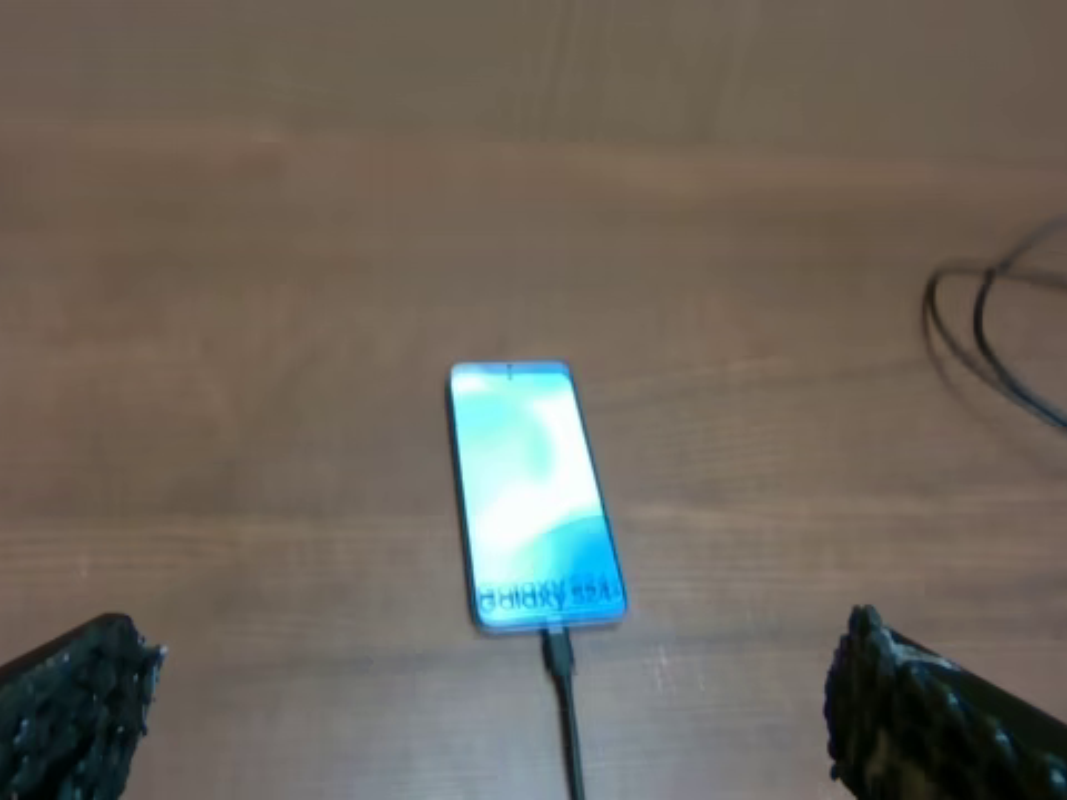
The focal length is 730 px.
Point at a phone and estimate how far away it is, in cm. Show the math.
Location: (539, 545)
Edge pixels: (461, 501), (596, 485)
Apparent size = √((596 - 461)² + (501 - 485)²) = 136 px
Physical size ≈ 7.2 cm
Depth = focal length · physical size / apparent size = 730 · 7.2 / 136 = 38.6 cm
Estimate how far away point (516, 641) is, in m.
0.34
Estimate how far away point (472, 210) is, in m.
0.54
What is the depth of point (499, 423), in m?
0.40
